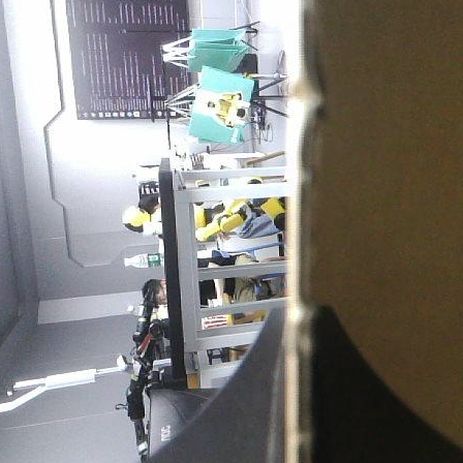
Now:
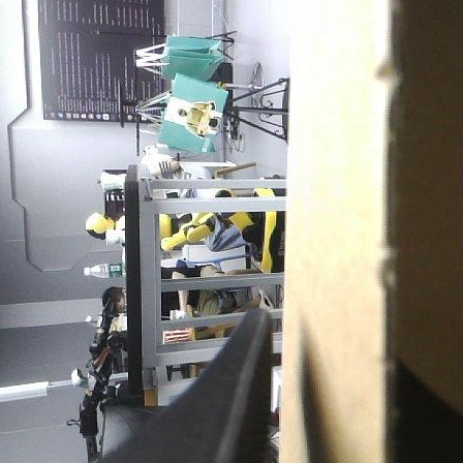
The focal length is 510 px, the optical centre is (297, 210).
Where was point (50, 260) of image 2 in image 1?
[91, 256]
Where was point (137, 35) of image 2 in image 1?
[163, 32]
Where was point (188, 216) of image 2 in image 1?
[221, 206]
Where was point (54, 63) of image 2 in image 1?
[84, 64]
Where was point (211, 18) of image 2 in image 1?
[234, 10]
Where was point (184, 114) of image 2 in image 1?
[212, 105]
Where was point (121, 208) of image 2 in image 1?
[156, 200]
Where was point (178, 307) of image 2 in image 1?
[215, 296]
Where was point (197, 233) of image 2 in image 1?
[231, 222]
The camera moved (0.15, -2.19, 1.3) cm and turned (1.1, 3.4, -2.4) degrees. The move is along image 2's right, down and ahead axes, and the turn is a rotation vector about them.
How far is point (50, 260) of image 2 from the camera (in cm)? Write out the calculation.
In image 1: (91, 256)
Lens distortion: small
Without the rotation = (91, 256) rotated by (-1.1, -3.4, 2.4) degrees = (52, 258)
Disparity in x = 52 - 50 = 2 px, too small to triangulate
Depth ~ 561.8 cm
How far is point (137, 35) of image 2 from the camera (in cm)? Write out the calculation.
In image 1: (163, 32)
Lens distortion: small
Without the rotation = (163, 32) rotated by (-1.1, -3.4, 2.4) degrees = (139, 34)
Disparity in x = 139 - 137 = 2 px, too small to triangulate
Depth ~ 543.0 cm
